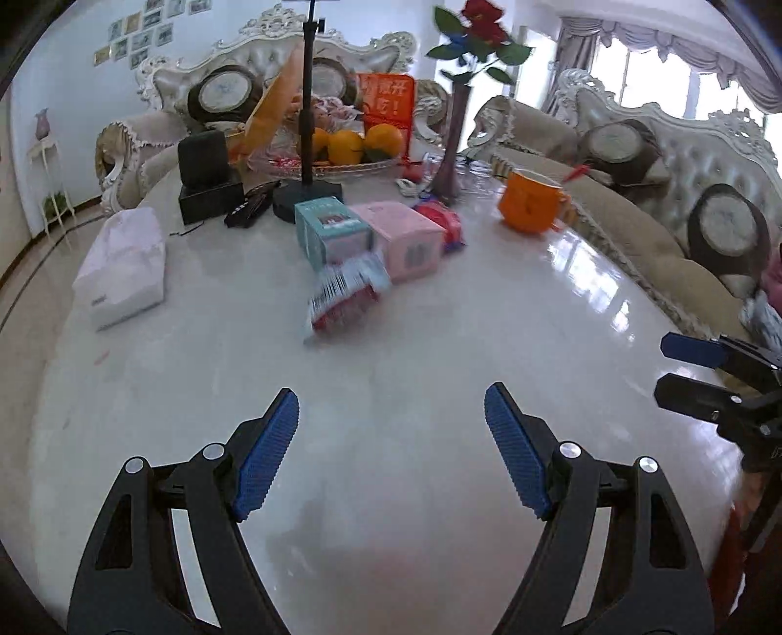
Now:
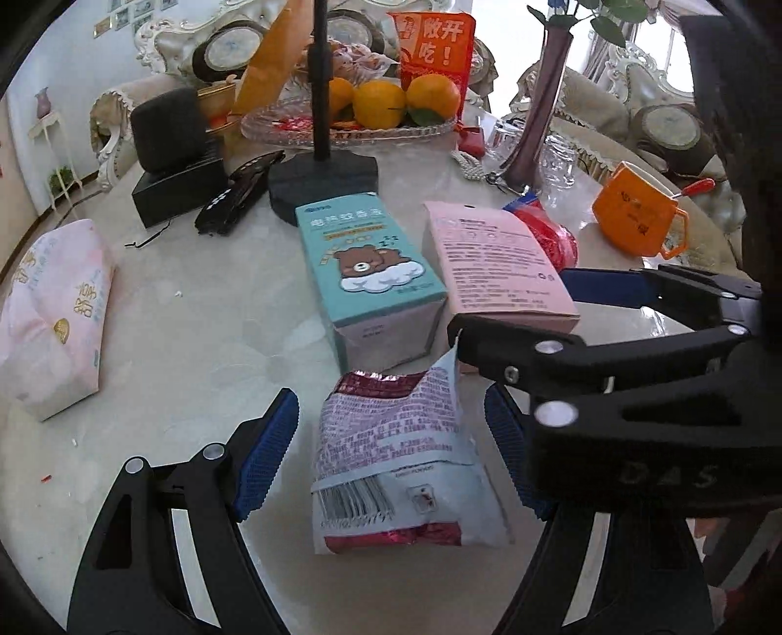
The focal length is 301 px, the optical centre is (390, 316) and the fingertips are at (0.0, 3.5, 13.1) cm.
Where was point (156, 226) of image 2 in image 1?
[193, 224]
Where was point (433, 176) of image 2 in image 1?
[381, 196]
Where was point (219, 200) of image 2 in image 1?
[240, 208]
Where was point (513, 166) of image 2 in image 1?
[437, 184]
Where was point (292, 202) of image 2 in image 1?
[289, 206]
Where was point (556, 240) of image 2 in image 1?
[447, 218]
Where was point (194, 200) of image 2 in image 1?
[222, 208]
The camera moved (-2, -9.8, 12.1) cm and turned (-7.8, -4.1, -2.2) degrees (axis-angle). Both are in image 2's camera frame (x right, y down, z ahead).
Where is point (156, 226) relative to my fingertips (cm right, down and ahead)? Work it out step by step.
Match in image 1: (193, 224)
Lens distortion: too large to triangulate
Depth by eye ≈ 21.3 cm
Right of the camera ≈ -22.3 cm
Down from the camera ≈ -8.6 cm
From the fingertips = (right, down, depth) - fingertips = (-22.3, -8.6, 21.3) - (0.0, 3.5, 13.1) = (-22.3, -12.1, 8.2) cm
Would the fingertips close on that exact spot? no
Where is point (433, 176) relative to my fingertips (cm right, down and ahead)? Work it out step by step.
Match in image 1: (381, 196)
Lens distortion: small
Corrected for the turn = (381, 196) rotated by (7.8, 4.1, 2.2) degrees = (408, 145)
Disparity in y = 145 - 176 = -31 px
Pixels from centre = 145 - 316 = -171 px
Depth = (focal length × move down - pixels from centre × move ahead) / disparity = (301 × (-9.8) - (-171) × 12.1) / (-31) = (-2949.8 - (-2069.1)) / (-31) = -880.7 / (-31) = 28.4 cm
Right of the camera ≈ 4.5 cm
Down from the camera ≈ -14.4 cm
From the fingertips = (right, down, depth) - fingertips = (4.5, -14.4, 28.4) - (0.0, 3.5, 13.1) = (4.5, -17.9, 15.3) cm
Would the fingertips close on that exact spot? no
